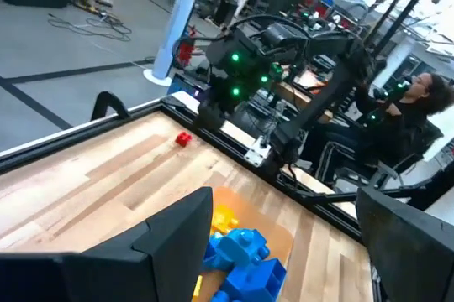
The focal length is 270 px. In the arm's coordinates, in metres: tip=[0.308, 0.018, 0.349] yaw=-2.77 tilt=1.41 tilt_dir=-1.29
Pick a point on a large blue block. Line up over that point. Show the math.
Large blue block: pixel (242, 247)
Going straight down, the gripper lands: below the image
Error right in the image ≈ 0.104 m
Error up in the image ≈ 0.232 m
Image right, in the arm's axes = (cos(yaw), sin(yaw)) = (cos(-2.77), sin(-2.77)) = (-0.932, -0.363)
Image up, in the arm's axes = (-sin(yaw), cos(yaw)) = (0.363, -0.932)
Move = error right × image right + error up × image up = 0.104 × (-0.932, -0.363) + 0.232 × (0.363, -0.932) = (-0.013, -0.254) m
Goal = tip + move = (0.308, 0.018) + (-0.013, -0.254) = (0.295, -0.236) m
Length of the move = √((-0.013)² + (-0.254)²) = 0.254 m
Already lined up (within 0.02 m)? 0.254 ≥ 0.02, so no
